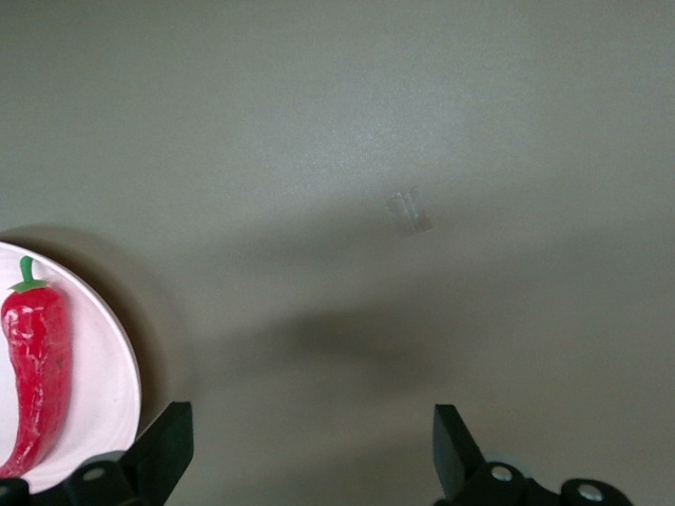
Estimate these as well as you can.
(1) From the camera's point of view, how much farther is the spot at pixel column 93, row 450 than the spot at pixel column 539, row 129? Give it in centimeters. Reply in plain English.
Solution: I'd say 4.2cm.
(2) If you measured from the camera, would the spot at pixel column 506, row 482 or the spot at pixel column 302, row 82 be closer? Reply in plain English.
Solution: The spot at pixel column 506, row 482, it seems.
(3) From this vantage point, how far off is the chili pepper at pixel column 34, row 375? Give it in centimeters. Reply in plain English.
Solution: Around 25.6cm.
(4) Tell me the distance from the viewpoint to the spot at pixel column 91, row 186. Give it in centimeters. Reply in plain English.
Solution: The camera is 26.7cm from the spot at pixel column 91, row 186.
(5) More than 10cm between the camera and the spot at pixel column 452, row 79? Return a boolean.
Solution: True
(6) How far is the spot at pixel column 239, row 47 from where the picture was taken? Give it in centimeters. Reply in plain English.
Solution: About 25.0cm.
